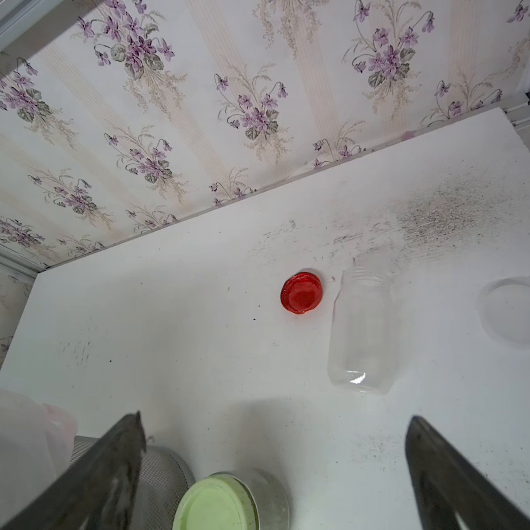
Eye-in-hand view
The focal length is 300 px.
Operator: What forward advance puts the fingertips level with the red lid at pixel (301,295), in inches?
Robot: About 12.7 in.
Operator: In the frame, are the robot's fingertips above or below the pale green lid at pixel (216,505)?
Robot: The robot's fingertips appear above the pale green lid at pixel (216,505) in the frame.
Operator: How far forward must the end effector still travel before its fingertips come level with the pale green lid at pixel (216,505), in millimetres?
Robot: About 91 mm.
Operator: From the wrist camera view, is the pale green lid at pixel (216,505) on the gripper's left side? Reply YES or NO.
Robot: YES.
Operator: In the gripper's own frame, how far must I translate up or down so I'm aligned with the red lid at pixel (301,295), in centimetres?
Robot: The gripper's vertical error to the red lid at pixel (301,295), expressed in its own frame, is 15.5 cm down.
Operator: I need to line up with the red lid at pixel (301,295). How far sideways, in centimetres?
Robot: Something like 4.4 cm to the right.
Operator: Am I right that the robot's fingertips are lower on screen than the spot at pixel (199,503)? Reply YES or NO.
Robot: NO.
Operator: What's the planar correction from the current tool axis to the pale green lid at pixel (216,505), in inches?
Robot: The gripper should go 2.1 in to the left and 8.9 in down.
